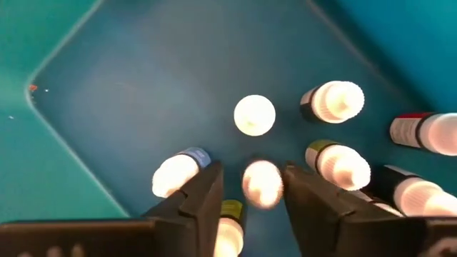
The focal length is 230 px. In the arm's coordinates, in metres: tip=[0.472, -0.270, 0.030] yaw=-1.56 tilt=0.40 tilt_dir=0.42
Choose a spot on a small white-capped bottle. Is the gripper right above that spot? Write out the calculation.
Small white-capped bottle: pixel (332, 103)
Going straight down, the gripper lands at: (254, 168)
Gap right in the image ≈ 0.031 m
Gap up in the image ≈ 0.029 m
Image right, in the arm's axes = (cos(yaw), sin(yaw)) = (cos(-1.56), sin(-1.56)) = (0.011, -1.000)
Image up, in the arm's axes = (-sin(yaw), cos(yaw)) = (1.000, 0.011)
Move = gap right × image right + gap up × image up = 0.031 × (0.011, -1.000) + 0.029 × (1.000, 0.011) = (0.029, -0.031) m
Target = tip + move = (0.472, -0.270) + (0.029, -0.031) = (0.501, -0.301) m
Distance to move = √(0.029² + (-0.031)²) = 0.042 m
Lined up (within 0.02 m)? 0.042 ≥ 0.02, so no
